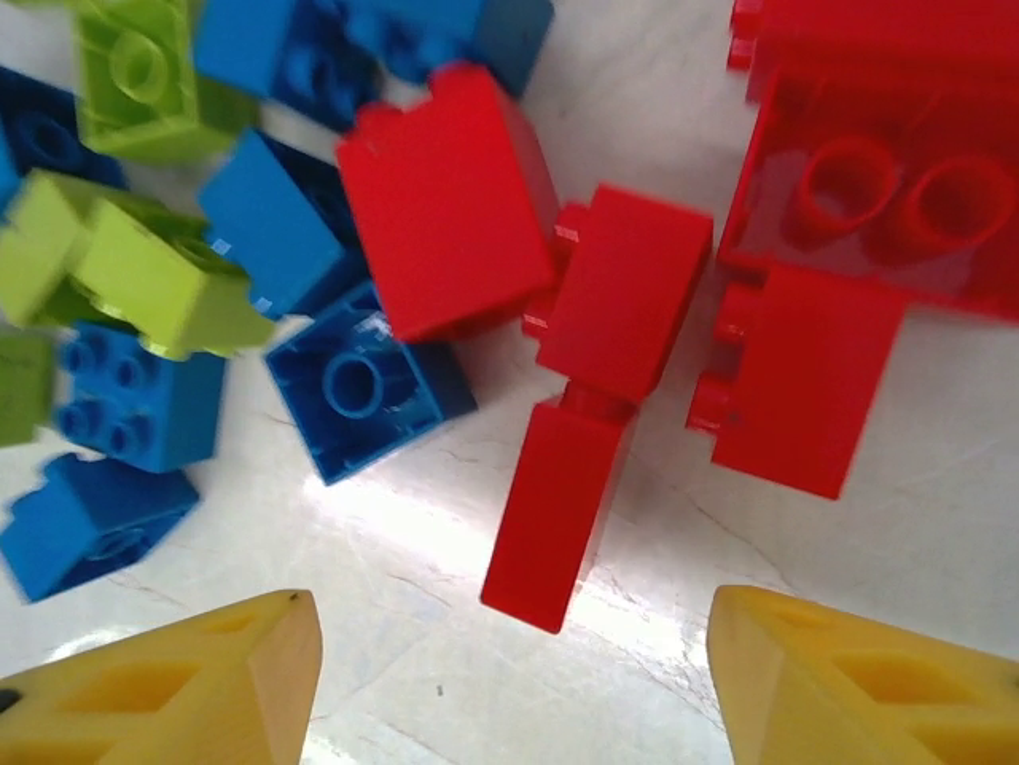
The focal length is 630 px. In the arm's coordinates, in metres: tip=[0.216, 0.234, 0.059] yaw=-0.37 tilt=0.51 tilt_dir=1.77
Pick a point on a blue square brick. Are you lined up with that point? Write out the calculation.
Blue square brick: pixel (144, 407)
Going straight down, the gripper lands at: (539, 583)
Error right in the image ≈ -0.100 m
Error up in the image ≈ 0.030 m
Image right, in the arm's axes = (cos(yaw), sin(yaw)) = (cos(-0.37), sin(-0.37)) = (0.932, -0.362)
Image up, in the arm's axes = (-sin(yaw), cos(yaw)) = (0.362, 0.932)
Move = error right × image right + error up × image up = -0.100 × (0.932, -0.362) + 0.030 × (0.362, 0.932) = (-0.082, 0.064) m
Goal = tip + move = (0.216, 0.234) + (-0.082, 0.064) = (0.134, 0.298) m
Distance to move = √((-0.082)² + 0.064²) = 0.104 m
Lined up (within 0.02 m)? 0.104 ≥ 0.02, so no
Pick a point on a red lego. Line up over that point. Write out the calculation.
Red lego: pixel (575, 447)
Going straight down, the gripper lands at: (539, 583)
Error right in the image ≈ 0.007 m
Error up in the image ≈ 0.024 m
Image right, in the arm's axes = (cos(yaw), sin(yaw)) = (cos(-0.37), sin(-0.37)) = (0.932, -0.362)
Image up, in the arm's axes = (-sin(yaw), cos(yaw)) = (0.362, 0.932)
Move = error right × image right + error up × image up = 0.007 × (0.932, -0.362) + 0.024 × (0.362, 0.932) = (0.015, 0.020) m
Goal = tip + move = (0.216, 0.234) + (0.015, 0.020) = (0.231, 0.254) m
Distance to move = √(0.015² + 0.020²) = 0.025 m
Lined up before moving (within 0.02 m)? 0.025 ≥ 0.02, so no
